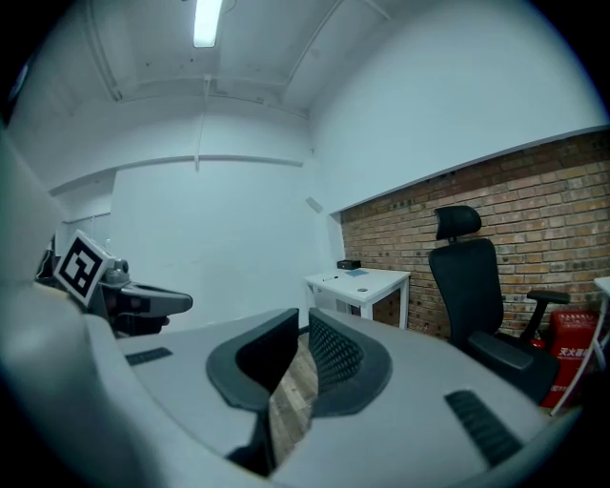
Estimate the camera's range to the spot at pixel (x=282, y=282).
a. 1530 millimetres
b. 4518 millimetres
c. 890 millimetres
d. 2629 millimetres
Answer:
a. 1530 millimetres
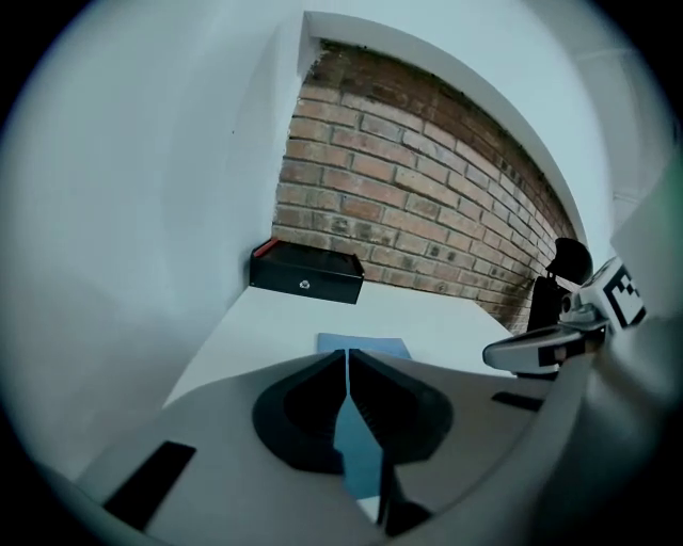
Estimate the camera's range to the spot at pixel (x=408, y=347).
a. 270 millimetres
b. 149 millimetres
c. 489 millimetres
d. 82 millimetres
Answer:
a. 270 millimetres
